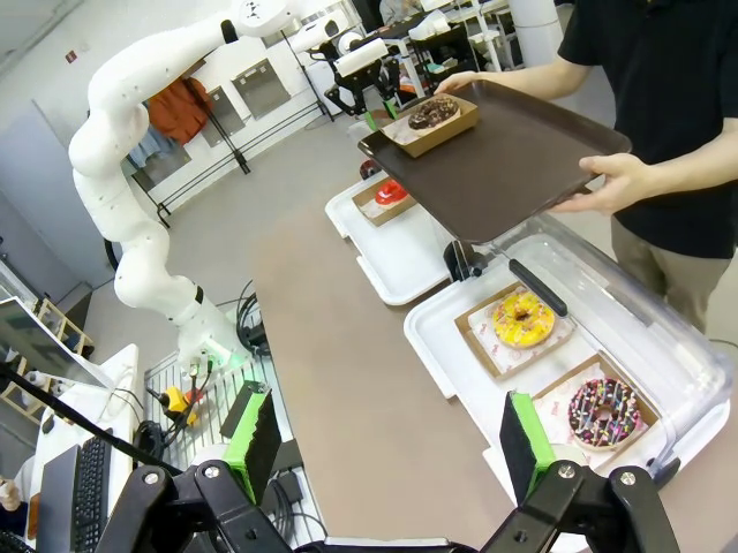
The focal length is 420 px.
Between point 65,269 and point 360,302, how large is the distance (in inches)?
171.05

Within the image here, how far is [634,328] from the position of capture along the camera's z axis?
1.705 ft

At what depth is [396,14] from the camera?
304.1cm

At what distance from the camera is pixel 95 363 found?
2.78 meters

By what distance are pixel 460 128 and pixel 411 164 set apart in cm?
10.3

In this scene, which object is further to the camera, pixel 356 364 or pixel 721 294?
pixel 721 294

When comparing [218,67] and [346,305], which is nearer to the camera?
[346,305]

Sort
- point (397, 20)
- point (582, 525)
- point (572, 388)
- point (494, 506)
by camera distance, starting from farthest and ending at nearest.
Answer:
point (397, 20), point (572, 388), point (494, 506), point (582, 525)

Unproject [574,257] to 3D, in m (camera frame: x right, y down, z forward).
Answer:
(0.337, -0.047, 0.634)

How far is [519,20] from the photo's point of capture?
8.600 feet

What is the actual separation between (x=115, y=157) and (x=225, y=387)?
0.62 m

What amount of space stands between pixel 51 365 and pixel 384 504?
1021mm

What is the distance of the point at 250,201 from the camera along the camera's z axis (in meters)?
3.35

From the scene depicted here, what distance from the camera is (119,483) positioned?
0.82m

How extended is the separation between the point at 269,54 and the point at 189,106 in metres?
0.91

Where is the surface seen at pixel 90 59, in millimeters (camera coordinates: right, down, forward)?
(-2498, -2028, 2738)

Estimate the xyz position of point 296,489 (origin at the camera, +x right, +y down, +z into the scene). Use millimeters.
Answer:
(-142, 392, 736)

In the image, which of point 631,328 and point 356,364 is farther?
point 356,364

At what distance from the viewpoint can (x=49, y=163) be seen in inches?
113.33

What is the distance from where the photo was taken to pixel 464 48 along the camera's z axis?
279.3 cm

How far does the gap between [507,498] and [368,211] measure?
0.69 metres

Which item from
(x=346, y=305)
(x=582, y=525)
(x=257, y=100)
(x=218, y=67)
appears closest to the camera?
(x=582, y=525)

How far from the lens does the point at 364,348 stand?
2.365 ft
